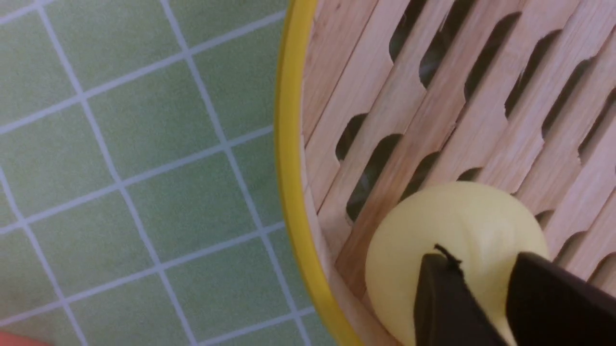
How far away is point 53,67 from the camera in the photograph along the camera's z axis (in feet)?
0.574

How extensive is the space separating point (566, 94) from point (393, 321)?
0.091 metres

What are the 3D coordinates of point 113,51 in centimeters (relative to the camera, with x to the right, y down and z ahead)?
(-7.7, -5.0, 17.2)

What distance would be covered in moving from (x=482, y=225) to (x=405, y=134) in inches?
1.58

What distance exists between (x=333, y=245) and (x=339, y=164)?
2.8 cm

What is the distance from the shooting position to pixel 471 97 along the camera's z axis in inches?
5.50

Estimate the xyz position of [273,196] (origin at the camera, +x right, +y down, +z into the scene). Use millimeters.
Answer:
(-15, 8, 178)

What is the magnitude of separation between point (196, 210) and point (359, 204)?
0.234ft

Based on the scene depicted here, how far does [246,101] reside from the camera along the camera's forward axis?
172mm

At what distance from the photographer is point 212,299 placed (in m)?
0.188

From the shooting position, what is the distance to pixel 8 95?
17.8 cm

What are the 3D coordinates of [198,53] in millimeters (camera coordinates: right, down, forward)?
(-44, -49, 170)

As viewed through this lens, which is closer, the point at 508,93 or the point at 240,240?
the point at 508,93

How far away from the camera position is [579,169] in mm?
144

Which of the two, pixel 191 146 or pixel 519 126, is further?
pixel 191 146

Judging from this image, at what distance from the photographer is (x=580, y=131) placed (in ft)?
0.464

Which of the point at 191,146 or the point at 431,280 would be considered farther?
the point at 191,146

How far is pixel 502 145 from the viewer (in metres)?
0.140

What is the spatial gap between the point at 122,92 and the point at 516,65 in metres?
0.145

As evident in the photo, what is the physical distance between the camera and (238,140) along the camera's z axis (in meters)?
0.175

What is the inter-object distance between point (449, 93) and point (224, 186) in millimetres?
94

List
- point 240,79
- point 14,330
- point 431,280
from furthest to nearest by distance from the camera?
1. point 14,330
2. point 240,79
3. point 431,280

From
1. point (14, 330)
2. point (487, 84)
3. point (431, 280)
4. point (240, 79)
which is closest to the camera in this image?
point (431, 280)
